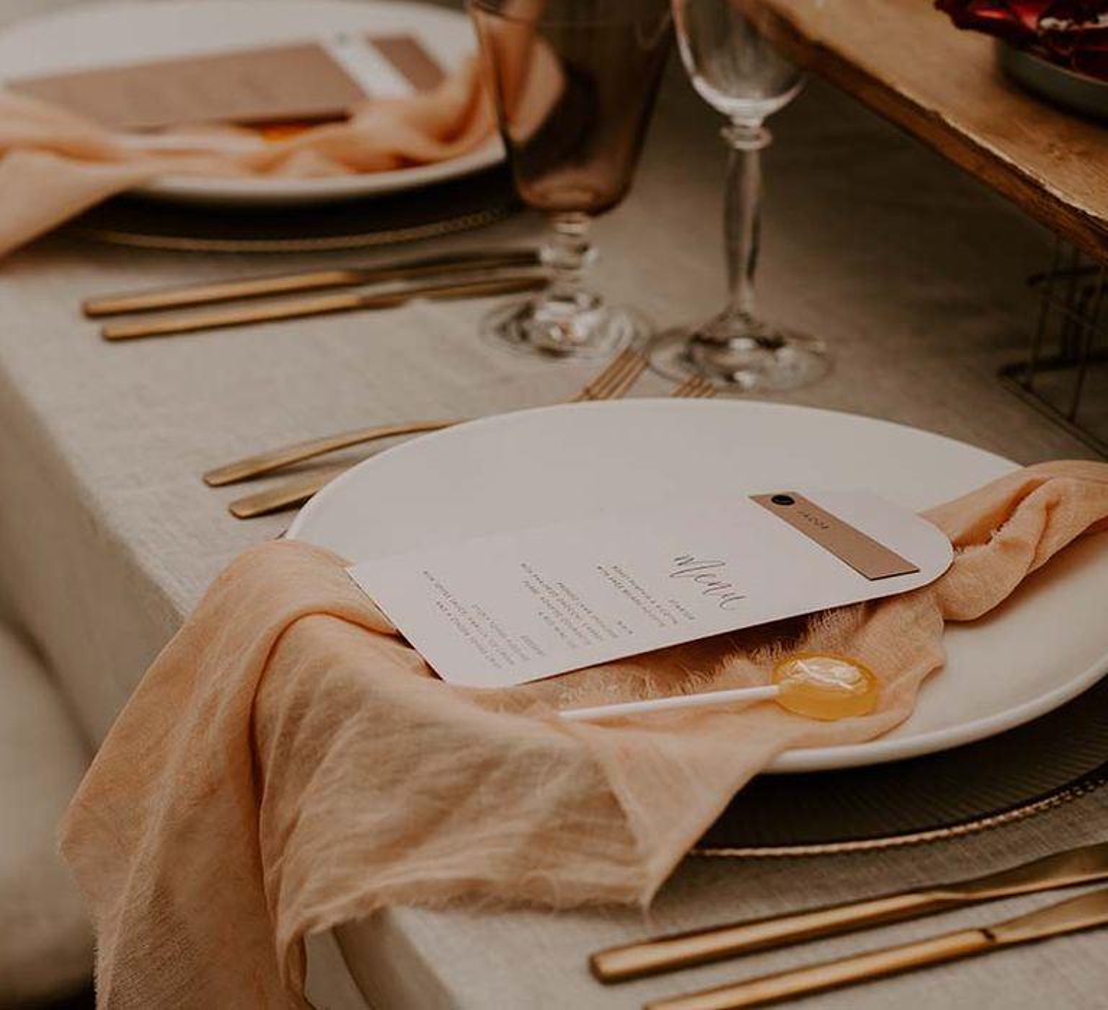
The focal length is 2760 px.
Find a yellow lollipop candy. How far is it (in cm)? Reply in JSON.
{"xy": [789, 690], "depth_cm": 84.1}
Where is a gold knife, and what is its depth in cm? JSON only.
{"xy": [306, 280], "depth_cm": 118.5}
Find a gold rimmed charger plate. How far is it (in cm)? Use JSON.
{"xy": [300, 221], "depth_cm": 124.4}
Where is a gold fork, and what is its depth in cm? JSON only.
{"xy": [592, 390], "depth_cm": 108.9}
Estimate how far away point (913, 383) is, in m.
1.13
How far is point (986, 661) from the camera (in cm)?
86.9
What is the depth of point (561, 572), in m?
0.88
